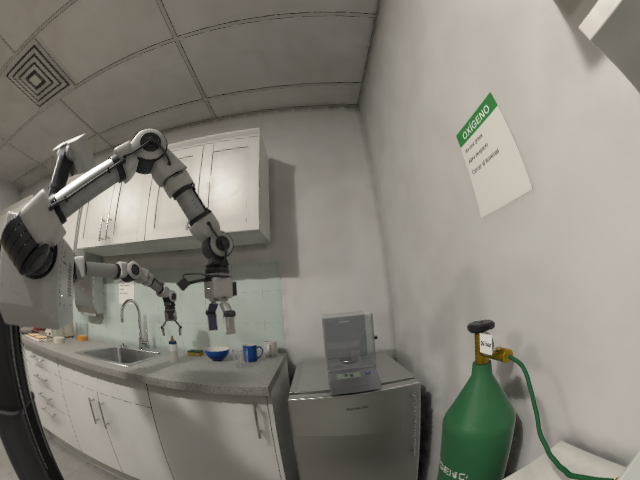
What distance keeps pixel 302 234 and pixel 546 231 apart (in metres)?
1.381

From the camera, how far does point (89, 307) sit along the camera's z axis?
1324mm

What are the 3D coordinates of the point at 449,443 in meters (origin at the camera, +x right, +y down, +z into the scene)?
(0.280, 0.440, 0.360)

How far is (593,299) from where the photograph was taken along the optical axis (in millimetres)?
240

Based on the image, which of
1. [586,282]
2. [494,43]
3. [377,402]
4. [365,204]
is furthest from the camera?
[365,204]

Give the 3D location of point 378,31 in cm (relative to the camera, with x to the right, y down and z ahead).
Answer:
(34.8, -123.9, 109.1)

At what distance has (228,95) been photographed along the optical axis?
5.246 ft

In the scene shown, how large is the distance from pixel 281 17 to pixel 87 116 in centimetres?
181.2

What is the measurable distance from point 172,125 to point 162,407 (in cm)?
211.4

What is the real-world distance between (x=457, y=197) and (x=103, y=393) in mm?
1885

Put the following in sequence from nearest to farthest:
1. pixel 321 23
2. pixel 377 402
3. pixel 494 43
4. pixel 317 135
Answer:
pixel 494 43 → pixel 377 402 → pixel 321 23 → pixel 317 135

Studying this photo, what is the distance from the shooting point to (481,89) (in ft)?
1.603

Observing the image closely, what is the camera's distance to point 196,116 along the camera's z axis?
68.92 inches

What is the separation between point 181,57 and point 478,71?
1666 mm

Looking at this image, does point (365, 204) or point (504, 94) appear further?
point (365, 204)

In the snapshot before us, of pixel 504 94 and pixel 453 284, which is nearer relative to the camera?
pixel 504 94

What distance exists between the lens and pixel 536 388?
34.8cm

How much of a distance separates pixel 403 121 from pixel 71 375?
2.362 metres

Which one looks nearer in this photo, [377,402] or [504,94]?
[504,94]

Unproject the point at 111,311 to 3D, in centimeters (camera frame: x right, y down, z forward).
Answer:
(-166.7, 57.2, 144.8)

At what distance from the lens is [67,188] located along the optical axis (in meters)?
0.321

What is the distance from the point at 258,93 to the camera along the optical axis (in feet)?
5.383

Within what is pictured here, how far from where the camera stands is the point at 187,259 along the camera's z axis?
1567 millimetres
